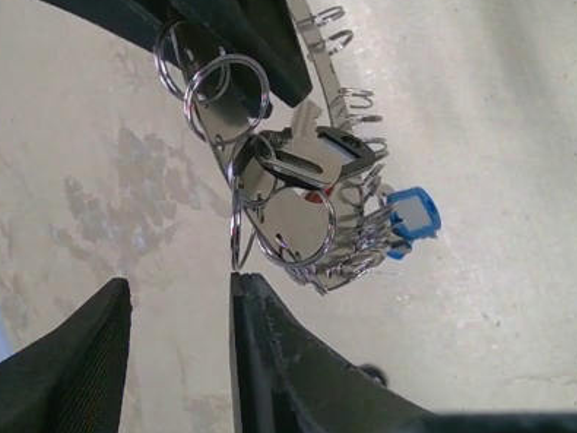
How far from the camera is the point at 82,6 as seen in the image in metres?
0.14

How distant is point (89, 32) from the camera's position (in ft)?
1.54

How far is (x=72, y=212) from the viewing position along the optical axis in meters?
0.53

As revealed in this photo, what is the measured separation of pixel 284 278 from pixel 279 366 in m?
0.35

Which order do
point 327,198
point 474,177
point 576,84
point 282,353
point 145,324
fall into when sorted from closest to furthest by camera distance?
1. point 282,353
2. point 327,198
3. point 576,84
4. point 474,177
5. point 145,324

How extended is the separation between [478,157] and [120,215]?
286 millimetres

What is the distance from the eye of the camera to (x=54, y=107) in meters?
0.51

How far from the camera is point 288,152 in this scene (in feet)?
0.55

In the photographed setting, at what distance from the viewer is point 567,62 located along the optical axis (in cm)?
32.6

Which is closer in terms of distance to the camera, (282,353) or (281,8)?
(282,353)

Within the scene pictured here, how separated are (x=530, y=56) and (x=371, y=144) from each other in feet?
0.33

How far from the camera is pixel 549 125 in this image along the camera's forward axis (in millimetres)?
338

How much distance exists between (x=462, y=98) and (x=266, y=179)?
0.731 feet

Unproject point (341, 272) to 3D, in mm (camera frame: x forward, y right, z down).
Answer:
(187, 15, 16)

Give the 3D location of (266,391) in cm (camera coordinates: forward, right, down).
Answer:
(8.7, -0.3, 2.4)

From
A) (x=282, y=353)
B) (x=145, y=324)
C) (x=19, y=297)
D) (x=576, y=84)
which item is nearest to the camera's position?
(x=282, y=353)

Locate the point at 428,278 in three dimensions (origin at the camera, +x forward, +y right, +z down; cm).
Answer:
(39.5, 8.4, 3.7)

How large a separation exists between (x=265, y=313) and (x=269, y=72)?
76mm

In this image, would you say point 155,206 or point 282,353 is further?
point 155,206

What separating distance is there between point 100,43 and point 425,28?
250 mm

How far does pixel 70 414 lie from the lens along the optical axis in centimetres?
7.5

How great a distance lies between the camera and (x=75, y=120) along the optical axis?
50.2cm

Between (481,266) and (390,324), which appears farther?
(390,324)
